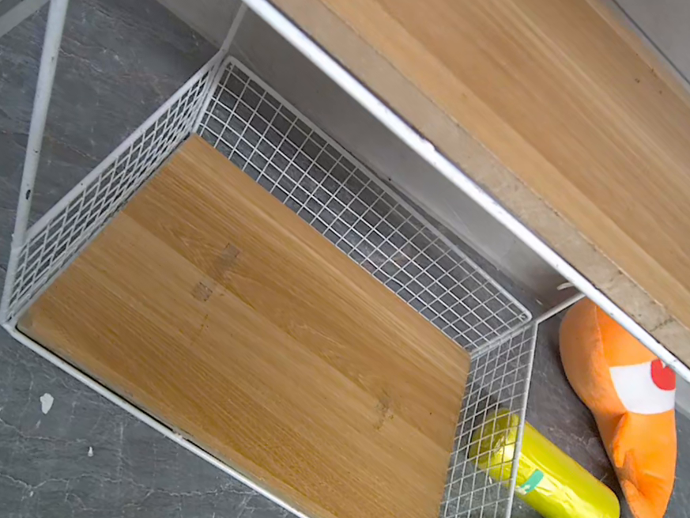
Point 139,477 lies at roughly 28.4 cm from the camera.
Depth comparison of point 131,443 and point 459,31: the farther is point 131,443.
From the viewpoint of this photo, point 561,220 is 14.7 cm away.
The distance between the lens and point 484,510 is 33.1 cm.
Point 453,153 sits 14.3 cm from the camera.
